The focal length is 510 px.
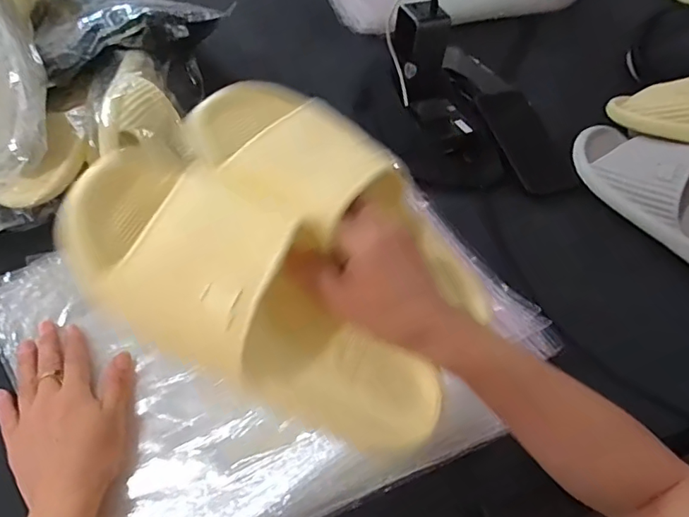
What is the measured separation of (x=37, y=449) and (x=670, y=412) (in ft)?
1.655

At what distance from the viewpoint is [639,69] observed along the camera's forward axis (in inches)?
29.66

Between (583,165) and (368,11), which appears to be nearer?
(583,165)

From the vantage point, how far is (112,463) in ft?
1.205

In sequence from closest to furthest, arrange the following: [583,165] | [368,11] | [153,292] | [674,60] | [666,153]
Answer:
1. [153,292]
2. [666,153]
3. [583,165]
4. [674,60]
5. [368,11]

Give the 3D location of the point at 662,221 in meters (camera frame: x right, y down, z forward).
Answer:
(0.349, -0.041, 0.555)

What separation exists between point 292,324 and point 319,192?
0.285 feet

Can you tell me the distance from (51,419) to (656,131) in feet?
2.269

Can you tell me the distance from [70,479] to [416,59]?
0.567 m

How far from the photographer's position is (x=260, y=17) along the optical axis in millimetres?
861

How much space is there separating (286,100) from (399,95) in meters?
0.314

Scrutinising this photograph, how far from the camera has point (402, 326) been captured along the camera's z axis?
327mm

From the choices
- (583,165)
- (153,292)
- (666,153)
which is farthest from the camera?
(583,165)

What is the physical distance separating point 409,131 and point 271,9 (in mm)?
409

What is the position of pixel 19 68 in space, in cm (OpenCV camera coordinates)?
(-28.4, -16.6, 44.2)

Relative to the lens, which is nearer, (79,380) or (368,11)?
(79,380)

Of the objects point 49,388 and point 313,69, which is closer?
point 49,388

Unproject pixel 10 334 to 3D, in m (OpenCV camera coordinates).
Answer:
(-0.285, 0.065, 0.432)

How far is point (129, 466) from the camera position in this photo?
0.379 m

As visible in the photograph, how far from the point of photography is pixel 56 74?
0.546 m

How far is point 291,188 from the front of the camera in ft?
1.079

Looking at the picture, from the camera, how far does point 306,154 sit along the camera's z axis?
346mm

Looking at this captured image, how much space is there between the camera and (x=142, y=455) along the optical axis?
387 millimetres
